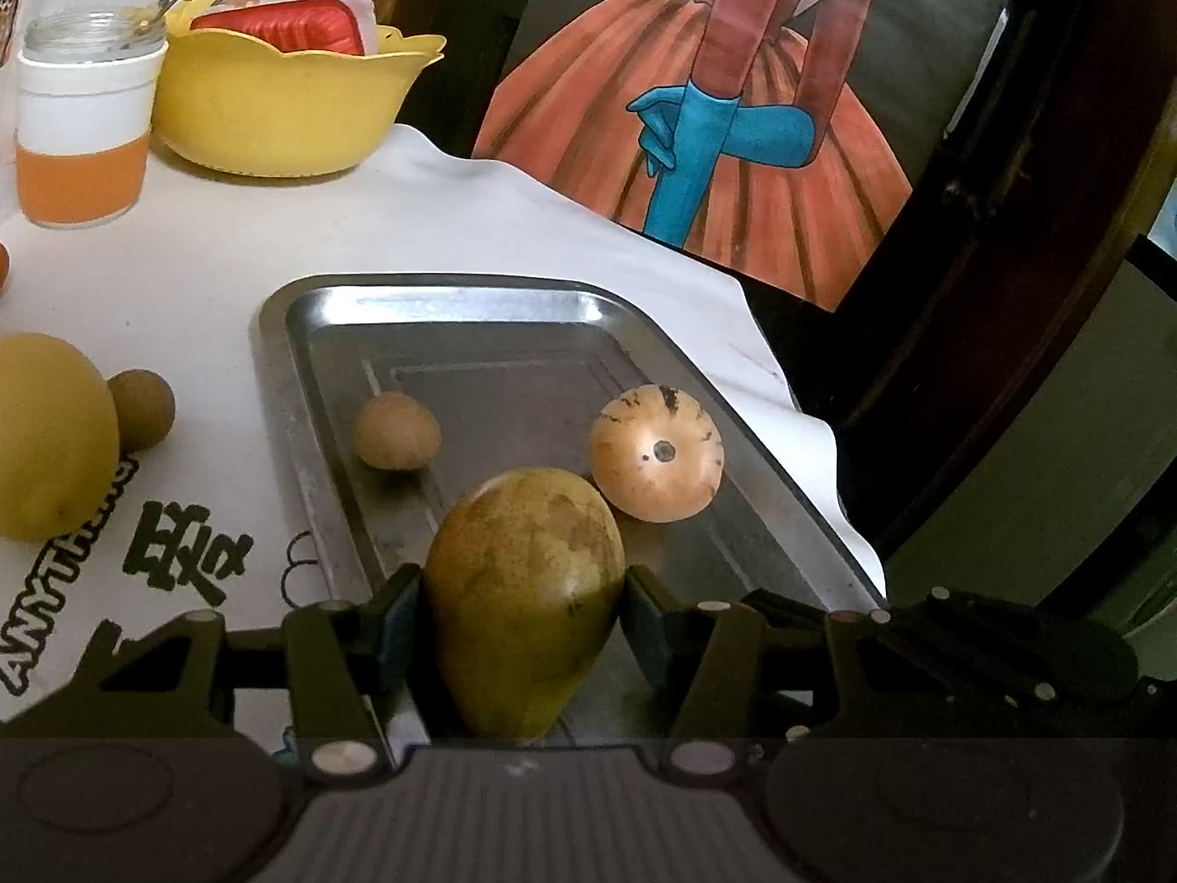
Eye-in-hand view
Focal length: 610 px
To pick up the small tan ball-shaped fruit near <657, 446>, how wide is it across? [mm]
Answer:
50
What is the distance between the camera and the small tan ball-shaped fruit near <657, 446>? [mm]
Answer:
214
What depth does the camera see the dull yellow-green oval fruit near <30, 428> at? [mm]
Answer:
116
